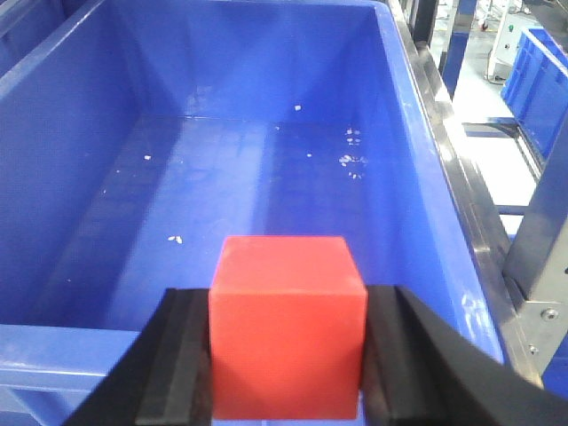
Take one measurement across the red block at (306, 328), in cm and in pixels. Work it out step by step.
True size ≈ 3.4 cm
Edge pixels: (209, 328), (365, 328)
Size in the image = 365 − 209 = 156 px
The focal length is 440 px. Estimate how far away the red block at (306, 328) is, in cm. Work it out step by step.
Depth = focal length × true size / size in the image = 440 × 3.4 / 156 = 9.6 cm
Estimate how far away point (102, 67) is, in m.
0.515
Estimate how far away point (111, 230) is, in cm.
46.7
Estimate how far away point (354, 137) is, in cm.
59.5
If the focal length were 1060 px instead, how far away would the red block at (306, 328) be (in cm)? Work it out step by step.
Depth = focal length × true size / size in the image = 1060 × 3.4 / 156 = 23.1 cm
